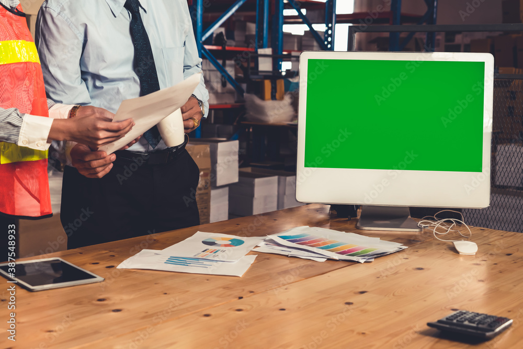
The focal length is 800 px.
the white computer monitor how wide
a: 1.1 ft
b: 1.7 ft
b
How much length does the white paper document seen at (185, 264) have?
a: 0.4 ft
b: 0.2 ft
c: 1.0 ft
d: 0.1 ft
c
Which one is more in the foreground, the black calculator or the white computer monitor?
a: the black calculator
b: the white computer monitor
a
